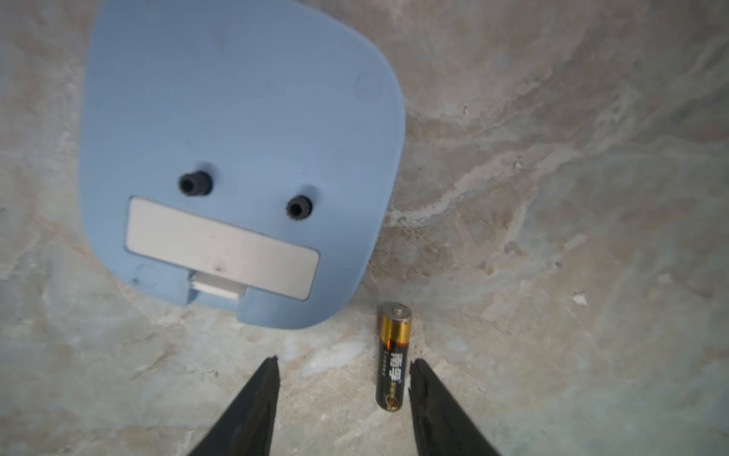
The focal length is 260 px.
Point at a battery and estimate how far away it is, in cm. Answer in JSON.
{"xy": [396, 322], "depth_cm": 11.7}
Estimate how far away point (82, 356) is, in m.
0.130
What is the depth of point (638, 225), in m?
0.124
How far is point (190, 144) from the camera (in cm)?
7.4
